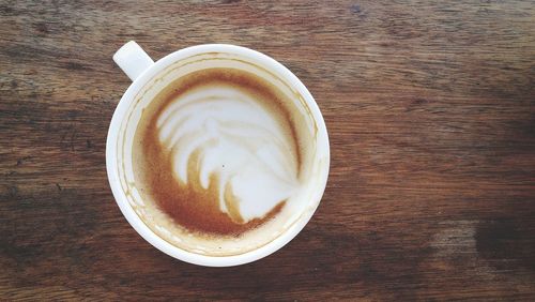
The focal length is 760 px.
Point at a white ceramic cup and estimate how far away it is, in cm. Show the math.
Position in the image: (125, 139)
Edges: (121, 99), (314, 210)
Size in pixels = √((314 - 121)² + (210 - 99)²) = 223 px
True size ≈ 9.6 cm
Distance from the camera = focal length × true size / size in pixels = 760 × 9.6 / 223 = 32.7 cm
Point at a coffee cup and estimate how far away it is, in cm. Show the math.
Position in the image: (215, 152)
Edges: (117, 51), (296, 233)
Size in pixels = √((296 - 117)² + (233 - 51)²) = 255 px
True size ≈ 11.6 cm
Distance from the camera = focal length × true size / size in pixels = 760 × 11.6 / 255 = 34.6 cm
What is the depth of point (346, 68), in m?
0.36
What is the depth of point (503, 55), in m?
0.37
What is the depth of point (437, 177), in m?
0.37
